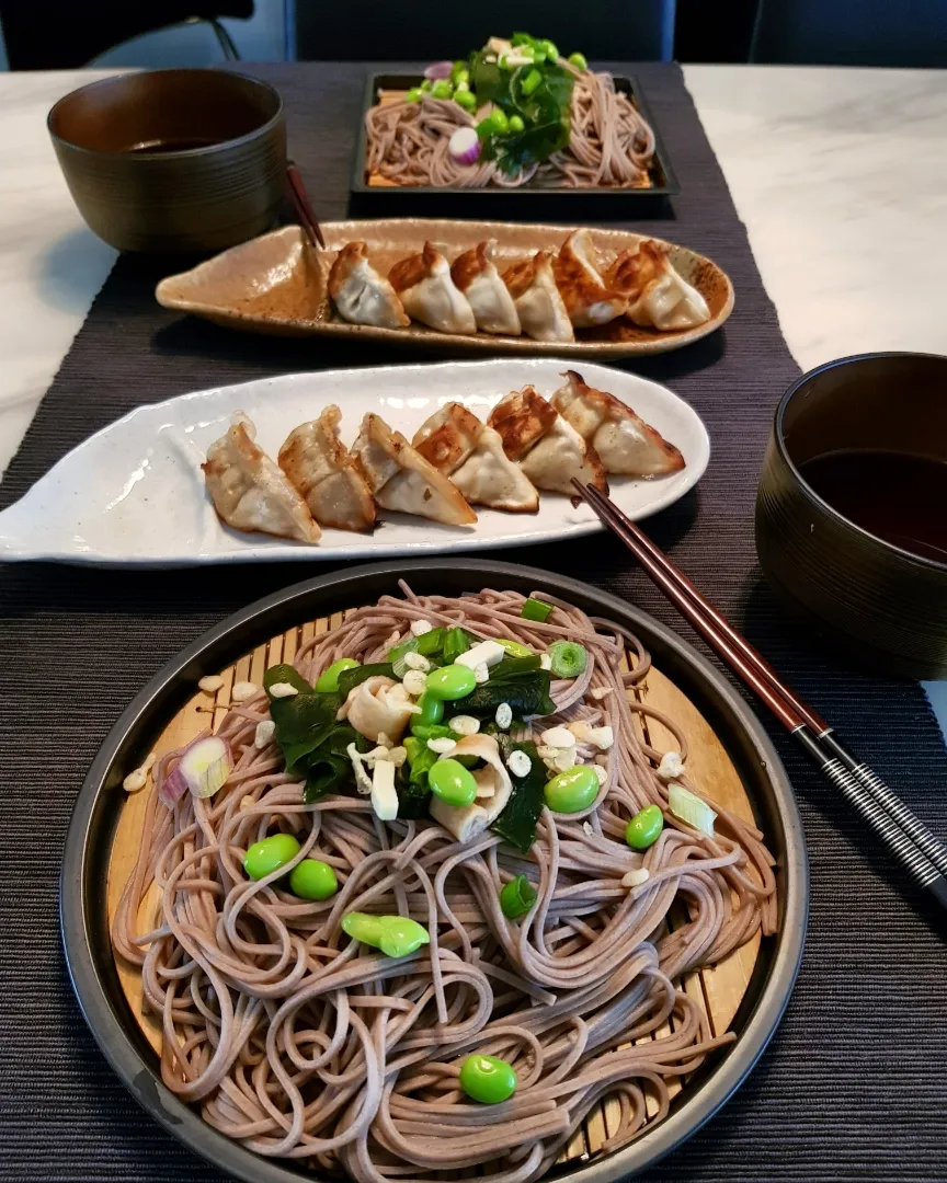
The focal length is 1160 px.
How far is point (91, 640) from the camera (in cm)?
48.3
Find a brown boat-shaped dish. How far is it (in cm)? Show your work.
Pixel: (301, 298)
Edge pixels: (164, 279), (733, 298)
Apparent span = sqrt((733 - 164)^2 + (298 - 279)^2) = 569 px
Real span: about 31.2 cm
Distance = focal length * real span / apparent span = 1160 * 31.2 / 569 = 63.6 cm
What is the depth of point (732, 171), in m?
0.770
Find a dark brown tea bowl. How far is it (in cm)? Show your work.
Pixel: (174, 158)
Edge pixels: (54, 146), (285, 167)
Apparent span = sqrt((285 - 54)^2 + (167 - 146)^2) = 232 px
Real span: about 12.8 cm
Distance = focal length * real span / apparent span = 1160 * 12.8 / 232 = 64.0 cm
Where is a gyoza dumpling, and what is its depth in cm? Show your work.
Pixel: (615, 431)
Edge pixels: (559, 388), (677, 471)
Apparent span = sqrt((677 - 559)^2 + (471 - 388)^2) = 144 px
Real span: about 6.6 cm
Distance = focal length * real span / apparent span = 1160 * 6.6 / 144 = 53.2 cm
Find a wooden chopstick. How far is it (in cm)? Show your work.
Pixel: (304, 206)
Edge pixels: (287, 162), (323, 250)
Apparent span = sqrt((323 - 287)^2 + (250 - 162)^2) = 95 px
Real span: about 5.3 cm
Distance = focal length * real span / apparent span = 1160 * 5.3 / 95 = 64.7 cm
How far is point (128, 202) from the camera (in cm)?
61.2
